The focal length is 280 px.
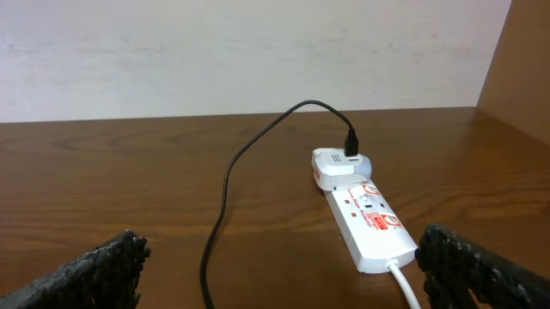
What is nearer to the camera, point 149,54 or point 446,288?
point 446,288

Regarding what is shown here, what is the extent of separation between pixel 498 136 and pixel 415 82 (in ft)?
0.642

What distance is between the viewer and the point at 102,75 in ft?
1.805

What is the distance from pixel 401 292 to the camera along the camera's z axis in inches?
10.30

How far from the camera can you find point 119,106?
0.586 metres

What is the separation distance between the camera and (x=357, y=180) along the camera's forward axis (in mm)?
348

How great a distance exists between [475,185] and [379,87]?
0.303m

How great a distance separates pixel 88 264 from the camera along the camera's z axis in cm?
7.4

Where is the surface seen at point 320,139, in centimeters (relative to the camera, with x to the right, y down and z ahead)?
(9.0, -2.6, 52.5)

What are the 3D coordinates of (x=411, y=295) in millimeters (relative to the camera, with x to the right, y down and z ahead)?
(122, 126, 243)

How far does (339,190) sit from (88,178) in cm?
36.4

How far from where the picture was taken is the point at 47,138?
521mm

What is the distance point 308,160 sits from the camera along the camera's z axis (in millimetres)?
462

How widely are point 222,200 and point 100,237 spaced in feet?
0.479

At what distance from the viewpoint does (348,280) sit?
27.2 centimetres

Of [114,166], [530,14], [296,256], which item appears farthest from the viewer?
[530,14]

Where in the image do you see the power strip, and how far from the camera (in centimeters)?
(369,225), 29.8 centimeters

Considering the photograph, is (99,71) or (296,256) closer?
(296,256)
